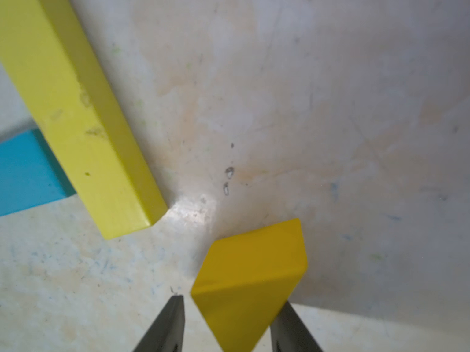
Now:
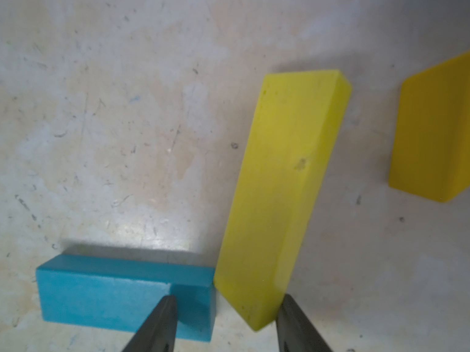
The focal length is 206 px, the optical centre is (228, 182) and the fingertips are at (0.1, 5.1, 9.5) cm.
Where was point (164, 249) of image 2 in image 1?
[14, 125]
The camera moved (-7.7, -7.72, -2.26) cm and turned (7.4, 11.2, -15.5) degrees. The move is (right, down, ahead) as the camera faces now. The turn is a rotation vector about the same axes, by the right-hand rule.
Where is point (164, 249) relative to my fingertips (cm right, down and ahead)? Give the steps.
Same point in image 1: (14, 125)
Lens distortion: small
With the camera's turn undone = (14, 125) rotated by (-7.4, -11.2, 15.5) degrees = (-49, 70)
Parallax in x = -49 − 164 = -213 px
Pixels from centre = -49 − 228 = -277 px
Depth = (focal length × move right − pixels from centre × move ahead) ÷ parallax = (206 × (-7.7) − (-277) × (-2.26)) ÷ (-213) = (-1586.2 − 626.02) ÷ (-213) = -2212.22 ÷ (-213) = 10.4 cm
Right of the camera ≈ -3.2 cm
Down from the camera ≈ 3.2 cm
From the fingertips = (right, down, depth) − fingertips = (-3.2, 3.2, 10.4) − (0.1, 5.1, 9.5) = (-3.3, -1.9, 0.9) cm
Would closing now pinch that exact spot? no
